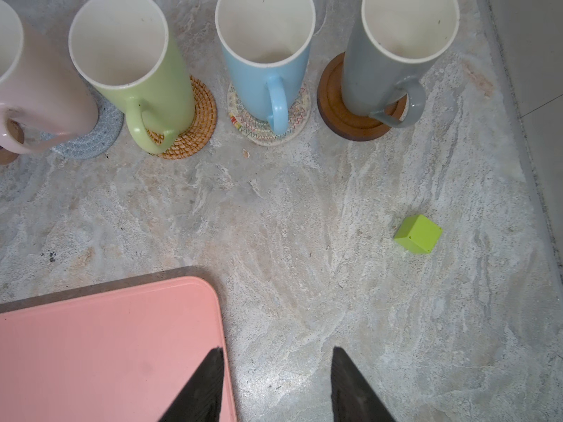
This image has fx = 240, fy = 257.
how do i move the hand so it points straight at the light blue cup at (x=266, y=30), left/right and up/down
Measure in mm. A rough figure will do. Positive means right and down.
[-10, -143]

Give me the side offset to the grey cup at (x=404, y=32), measured from the fingertips. Measure in mm. A rough figure will do. Use signs: + is right.
+129

How far am I from the light green mug at (x=125, y=55), measured at the fingertips? Measure in mm. A rough figure will do.
285

Is the robot's tool lined up with the dark wooden disc at (x=358, y=128), allowing 49 millimetres of error? Answer yes or no.
No.

What distance along the pointing axis separates the jaws from the dark wooden disc at (x=358, y=128)? Measure in mm. A rough figure will do.
247

I need the approach-axis distance from the fingertips to the light blue cup at (x=266, y=30). Measure in mm. A rough figure will do.
228

